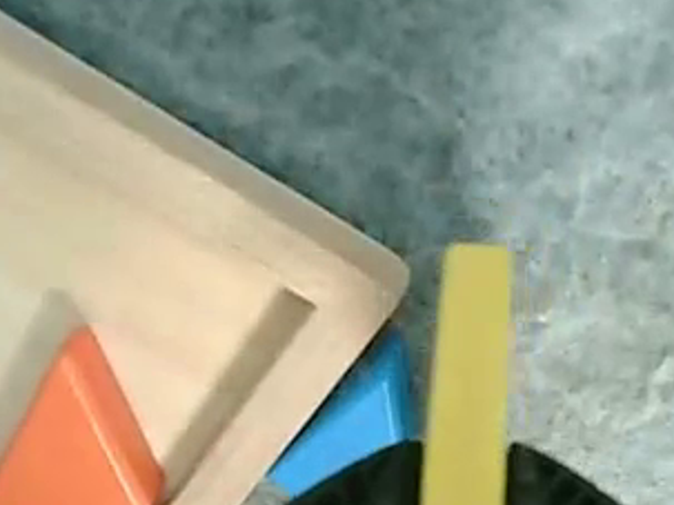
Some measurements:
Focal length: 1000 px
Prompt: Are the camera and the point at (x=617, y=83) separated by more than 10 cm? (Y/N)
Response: Y

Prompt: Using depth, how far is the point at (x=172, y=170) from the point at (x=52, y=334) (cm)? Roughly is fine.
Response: 4

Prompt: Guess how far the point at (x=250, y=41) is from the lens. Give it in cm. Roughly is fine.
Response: 14

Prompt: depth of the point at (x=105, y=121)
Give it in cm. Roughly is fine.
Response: 14

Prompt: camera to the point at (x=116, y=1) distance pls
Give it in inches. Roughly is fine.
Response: 6

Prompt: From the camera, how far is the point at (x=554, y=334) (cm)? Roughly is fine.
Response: 16

